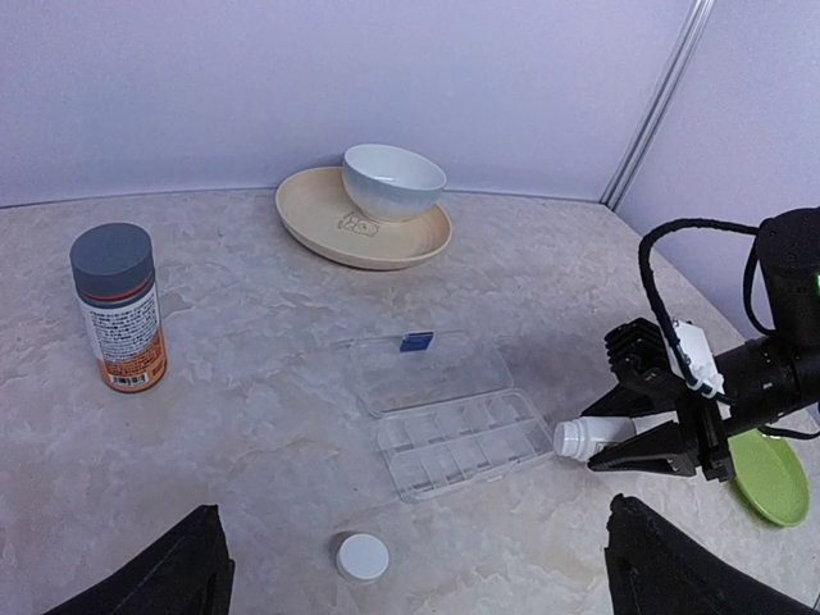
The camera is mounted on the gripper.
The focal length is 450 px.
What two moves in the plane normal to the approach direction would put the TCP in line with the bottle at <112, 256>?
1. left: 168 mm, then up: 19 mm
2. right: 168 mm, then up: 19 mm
1. left: 168 mm, then up: 19 mm
